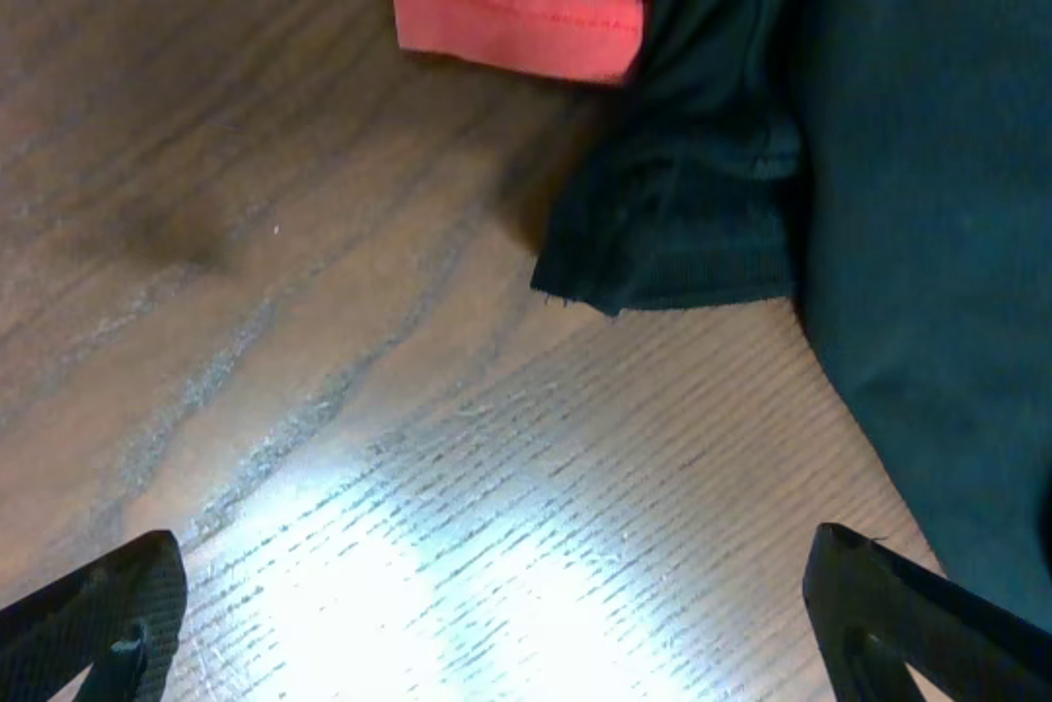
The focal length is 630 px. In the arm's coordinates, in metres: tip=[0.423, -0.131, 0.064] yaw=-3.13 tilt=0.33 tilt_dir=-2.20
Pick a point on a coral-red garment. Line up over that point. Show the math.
Coral-red garment: pixel (569, 39)
Where the gripper would land: (433, 432)
Offset right in the image ≈ 0.029 m
Offset up in the image ≈ 0.094 m
Image right, in the arm's axes = (cos(yaw), sin(yaw)) = (cos(-3.13), sin(-3.13)) = (-1.000, -0.012)
Image up, in the arm's axes = (-sin(yaw), cos(yaw)) = (0.012, -1.000)
Move = offset right · image right + offset up · image up = 0.029 · (-1.000, -0.012) + 0.094 · (0.012, -1.000) = (-0.028, -0.094) m
Goal = tip + move = (0.423, -0.131) + (-0.028, -0.094) = (0.395, -0.225) m
Length of the move = √((-0.028)² + (-0.094)²) = 0.098 m
Lined up to begin with (within 0.02 m)? 0.098 ≥ 0.02, so no
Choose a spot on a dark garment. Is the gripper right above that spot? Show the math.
Dark garment: pixel (951, 100)
Where the gripper would land: (433, 432)
Offset right in the image ≈ 0.116 m
Offset up in the image ≈ 0.083 m
Image right, in the arm's axes = (cos(yaw), sin(yaw)) = (cos(-3.13), sin(-3.13)) = (-1.000, -0.012)
Image up, in the arm's axes = (-sin(yaw), cos(yaw)) = (0.012, -1.000)
Move = offset right · image right + offset up · image up = 0.116 · (-1.000, -0.012) + 0.083 · (0.012, -1.000) = (-0.115, -0.084) m
Goal = tip + move = (0.423, -0.131) + (-0.115, -0.084) = (0.308, -0.215) m
Length of the move = √((-0.115)² + (-0.084)²) = 0.142 m
Lined up (within 0.02 m)? 0.142 ≥ 0.02, so no
